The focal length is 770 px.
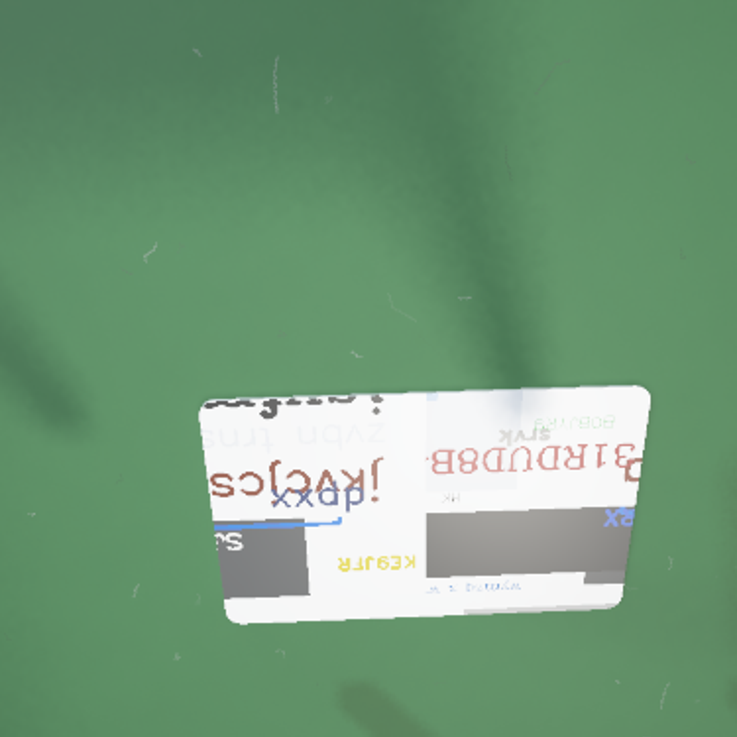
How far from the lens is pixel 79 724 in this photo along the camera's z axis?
0.18 metres

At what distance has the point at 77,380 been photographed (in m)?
0.14

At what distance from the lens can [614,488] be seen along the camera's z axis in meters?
0.15

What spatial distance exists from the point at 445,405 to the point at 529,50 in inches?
2.47

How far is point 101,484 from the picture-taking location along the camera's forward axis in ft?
0.50

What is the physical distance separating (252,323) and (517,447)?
56mm

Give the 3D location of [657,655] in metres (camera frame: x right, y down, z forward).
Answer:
(0.066, 0.066, 0.174)

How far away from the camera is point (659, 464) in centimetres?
15.4

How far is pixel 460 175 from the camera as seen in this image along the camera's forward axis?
0.13 meters

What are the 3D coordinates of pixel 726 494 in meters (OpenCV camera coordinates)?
(0.074, 0.026, 0.157)

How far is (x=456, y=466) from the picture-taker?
152 millimetres

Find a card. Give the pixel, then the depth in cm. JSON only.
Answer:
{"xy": [423, 502], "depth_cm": 15.5}

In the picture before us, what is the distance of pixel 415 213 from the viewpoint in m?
0.13

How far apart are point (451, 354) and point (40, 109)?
3.15 inches
